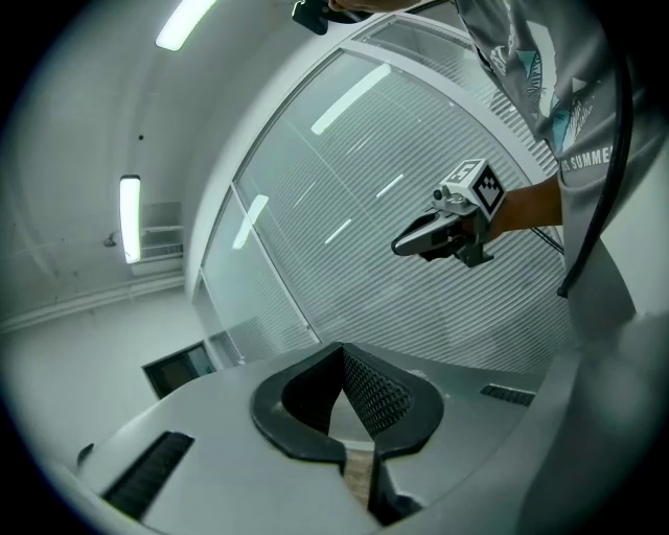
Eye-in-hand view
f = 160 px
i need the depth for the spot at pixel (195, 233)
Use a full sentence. The depth at the spot at pixel (195, 233) is 154.1 cm.
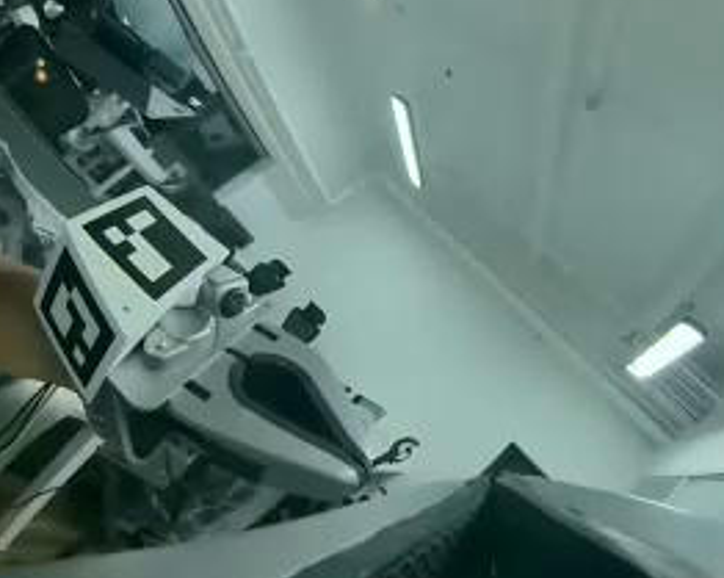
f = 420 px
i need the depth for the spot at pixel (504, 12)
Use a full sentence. The depth at the spot at pixel (504, 12) is 261.7 cm.
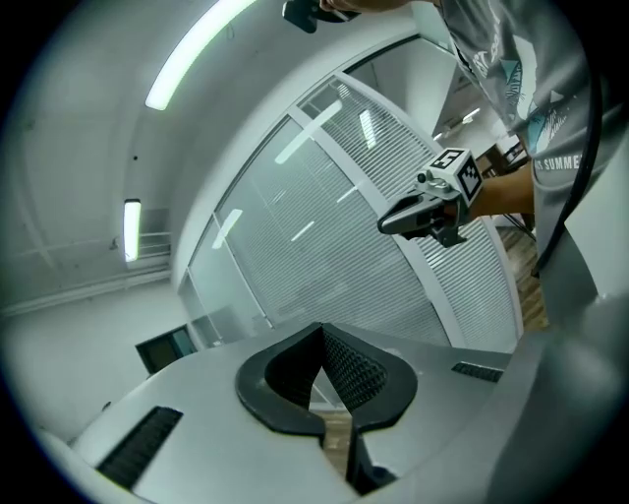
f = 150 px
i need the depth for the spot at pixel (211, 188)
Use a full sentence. The depth at the spot at pixel (211, 188) is 138.5 cm.
